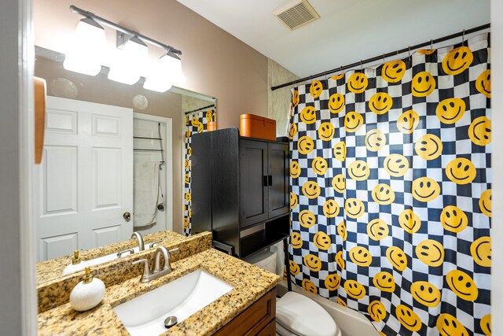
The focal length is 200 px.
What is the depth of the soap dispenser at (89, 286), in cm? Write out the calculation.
Opposite edges: (98, 278), (77, 311)
True size: about 14.1 cm
Size in the image = sqrt((98 - 77)^2 + (311 - 278)^2) = 39 px
Distance = focal length * true size / size in the image = 200 * 14.1 / 39 = 72.3 cm
